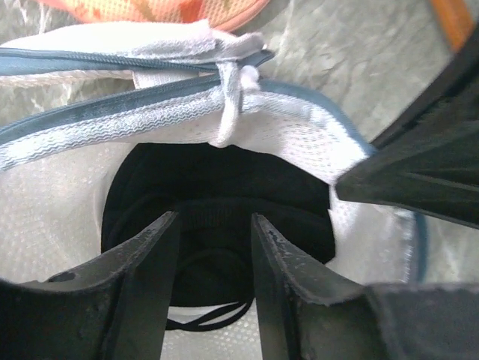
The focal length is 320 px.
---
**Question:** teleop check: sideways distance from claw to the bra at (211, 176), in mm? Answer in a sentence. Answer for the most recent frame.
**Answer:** The left/right displacement of the bra at (211, 176) relative to the tool tip is 5mm to the left.

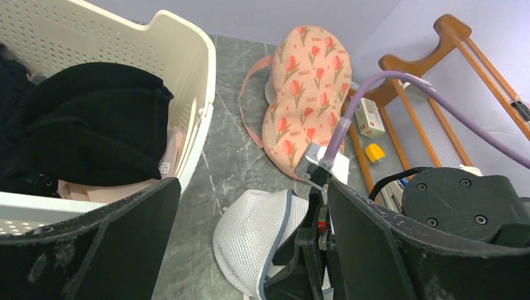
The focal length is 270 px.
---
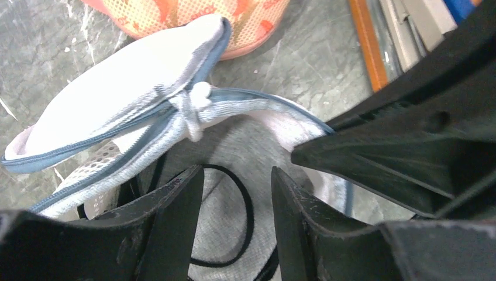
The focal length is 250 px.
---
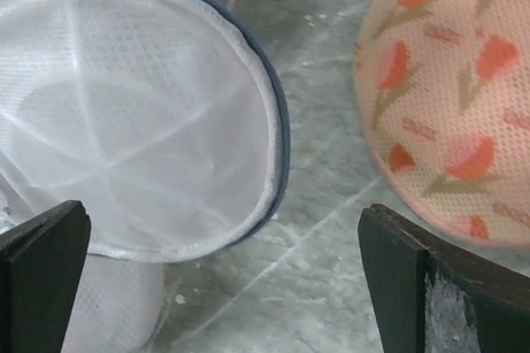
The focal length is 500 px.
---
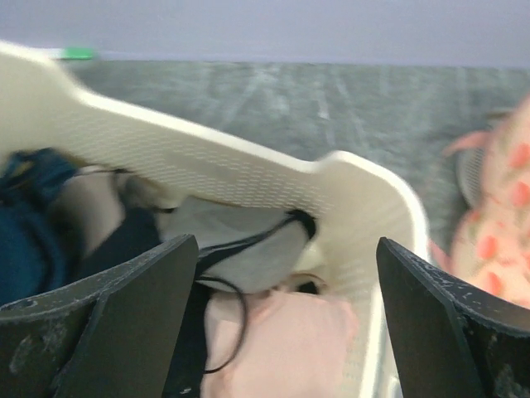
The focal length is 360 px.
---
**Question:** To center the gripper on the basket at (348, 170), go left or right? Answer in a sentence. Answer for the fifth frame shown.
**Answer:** Relative to my fingers, the basket at (348, 170) is on my right.

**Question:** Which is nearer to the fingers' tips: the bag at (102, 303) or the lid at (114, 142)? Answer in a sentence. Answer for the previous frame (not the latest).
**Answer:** Between the lid at (114, 142) and the bag at (102, 303), the end-of-arm tool is nearest to the lid.

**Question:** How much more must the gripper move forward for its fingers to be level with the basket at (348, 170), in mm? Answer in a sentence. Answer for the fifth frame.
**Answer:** The approach depth from the fingertips to the basket at (348, 170) is about 114mm.

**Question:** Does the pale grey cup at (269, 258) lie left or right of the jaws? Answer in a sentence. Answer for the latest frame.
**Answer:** Relative to the end effector, the pale grey cup at (269, 258) falls on the left.

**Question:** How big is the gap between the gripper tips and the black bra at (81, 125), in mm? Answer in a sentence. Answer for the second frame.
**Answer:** The black bra at (81, 125) sits 219mm from the gripper's fingertips.

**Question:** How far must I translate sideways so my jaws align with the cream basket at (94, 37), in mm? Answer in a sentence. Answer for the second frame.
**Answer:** Measured sideways from the fingers, the position of the cream basket at (94, 37) is 222mm to the left.

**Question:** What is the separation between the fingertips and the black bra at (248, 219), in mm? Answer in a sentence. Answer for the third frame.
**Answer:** Measured at the fingertips, my distance to the black bra at (248, 219) is 46mm.

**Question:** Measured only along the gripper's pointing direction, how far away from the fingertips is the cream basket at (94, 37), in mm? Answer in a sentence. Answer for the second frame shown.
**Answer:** Along where the gripper points, the separation between its tips and the cream basket at (94, 37) is 258mm.

